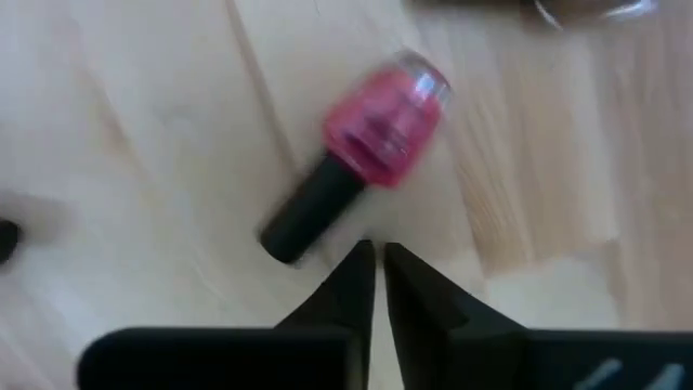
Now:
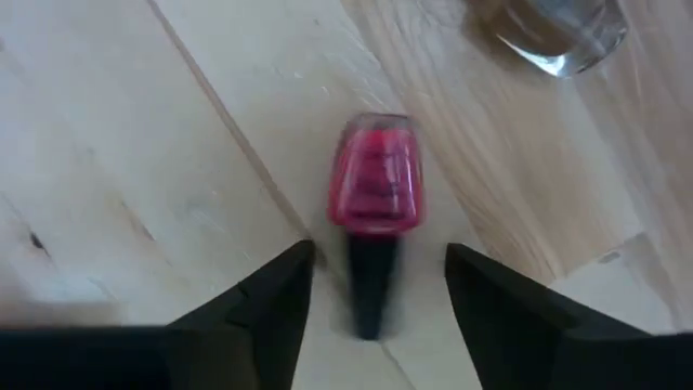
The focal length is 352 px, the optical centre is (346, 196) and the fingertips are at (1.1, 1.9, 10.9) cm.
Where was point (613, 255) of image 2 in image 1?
[583, 253]
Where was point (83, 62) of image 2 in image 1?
out of view
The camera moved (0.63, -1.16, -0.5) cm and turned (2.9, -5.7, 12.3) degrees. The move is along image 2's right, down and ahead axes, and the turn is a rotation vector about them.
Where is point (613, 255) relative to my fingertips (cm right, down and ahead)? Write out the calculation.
In image 1: (583, 253)
Lens distortion: small
Without the rotation = (583, 253) rotated by (-2.9, 5.7, -12.3) degrees = (649, 216)
Disparity in y = 216 - 255 = -39 px
Pixels from centre = 216 - 196 = 20 px
Depth = (focal length * move down - pixels from centre * move ahead) / disparity = (352 * (-1.16) - 20 * (-0.5)) / (-39) = (-408.32 - (-10)) / (-39) = -398.32 / (-39) = 10.2 cm
Right of the camera = (x - centre x) * depth / focal length = (613 - 346) * 10.2 / 352 = 7.7 cm
Down from the camera = (y - centre y) * depth / focal length = (255 - 196) * 10.2 / 352 = 1.7 cm
Offset = (right, down, depth) - fingertips = (7.7, 1.7, 10.2) - (1.1, 1.9, 10.9) = (6.6, -0.2, -0.7) cm
Between the fingers? no
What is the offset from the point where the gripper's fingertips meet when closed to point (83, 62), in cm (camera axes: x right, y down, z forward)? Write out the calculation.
In image 1: out of view, so can't triangulate
Depth ~ 9.9 cm
Right of the camera = (x - centre x) * depth / focal length = (83 - 346) * 9.9 / 352 = -7.4 cm
Down from the camera = (y - centre y) * depth / focal length = (62 - 196) * 9.9 / 352 = -3.8 cm
Offset = (right, down, depth) - fingertips = (-7.4, -3.8, 9.9) - (1.1, 1.9, 10.9) = (-8.5, -5.7, -1.0) cm
Between the fingers? no
